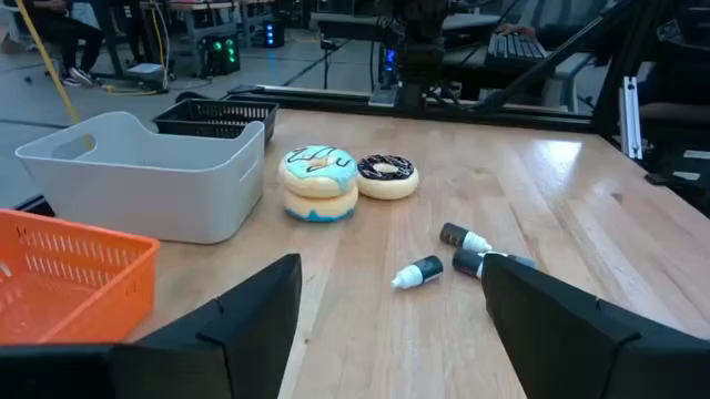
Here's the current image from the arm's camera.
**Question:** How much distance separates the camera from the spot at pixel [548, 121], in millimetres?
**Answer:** The spot at pixel [548, 121] has a depth from the camera of 692 mm.

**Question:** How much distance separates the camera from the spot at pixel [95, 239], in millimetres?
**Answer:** The spot at pixel [95, 239] has a depth from the camera of 263 mm.

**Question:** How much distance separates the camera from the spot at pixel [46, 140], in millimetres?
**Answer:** The spot at pixel [46, 140] has a depth from the camera of 337 mm.

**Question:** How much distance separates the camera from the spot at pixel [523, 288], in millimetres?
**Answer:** The spot at pixel [523, 288] has a depth from the camera of 84 mm.

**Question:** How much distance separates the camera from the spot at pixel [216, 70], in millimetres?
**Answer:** The spot at pixel [216, 70] has a depth from the camera of 4571 mm.

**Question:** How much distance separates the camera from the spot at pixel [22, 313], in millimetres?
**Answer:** The spot at pixel [22, 313] has a depth from the camera of 266 mm.

